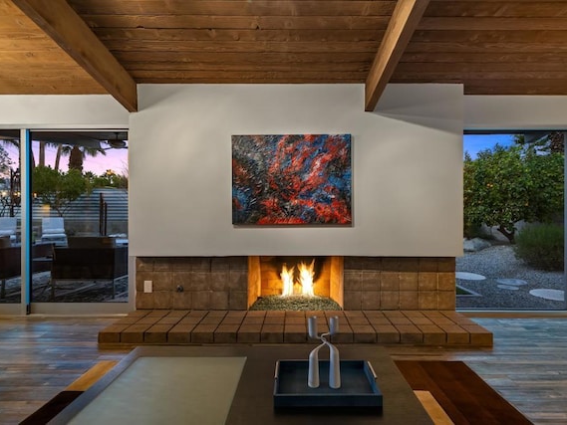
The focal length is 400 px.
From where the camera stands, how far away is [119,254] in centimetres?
442

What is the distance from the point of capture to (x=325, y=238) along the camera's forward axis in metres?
3.87

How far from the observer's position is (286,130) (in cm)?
390

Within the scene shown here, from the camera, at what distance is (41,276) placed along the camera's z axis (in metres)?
4.44

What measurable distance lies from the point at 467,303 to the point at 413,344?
4.60 ft

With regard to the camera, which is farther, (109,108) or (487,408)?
(109,108)

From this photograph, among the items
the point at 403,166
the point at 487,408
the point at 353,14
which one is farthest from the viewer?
the point at 403,166

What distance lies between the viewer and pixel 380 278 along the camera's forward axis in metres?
3.93

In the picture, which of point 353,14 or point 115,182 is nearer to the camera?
point 353,14

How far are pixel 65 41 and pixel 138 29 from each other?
54 centimetres

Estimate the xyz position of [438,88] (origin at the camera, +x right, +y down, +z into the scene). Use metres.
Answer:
(1.51, -1.21, 3.84)

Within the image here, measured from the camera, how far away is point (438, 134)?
150 inches

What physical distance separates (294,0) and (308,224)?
1938 millimetres

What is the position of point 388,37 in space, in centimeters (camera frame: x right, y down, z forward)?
(78, -131, 298)

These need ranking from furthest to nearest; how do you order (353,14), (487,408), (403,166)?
(403,166) > (353,14) > (487,408)

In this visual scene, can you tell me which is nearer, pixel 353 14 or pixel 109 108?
pixel 353 14

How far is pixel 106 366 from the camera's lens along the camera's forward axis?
7.26ft

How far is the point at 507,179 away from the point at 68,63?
450 cm

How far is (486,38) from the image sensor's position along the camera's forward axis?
3136 mm

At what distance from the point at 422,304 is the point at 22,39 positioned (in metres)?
4.16

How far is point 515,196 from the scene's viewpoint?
430 centimetres

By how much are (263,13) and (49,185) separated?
3.10m

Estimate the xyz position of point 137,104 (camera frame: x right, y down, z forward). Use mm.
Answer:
(-1416, -1052, 3933)
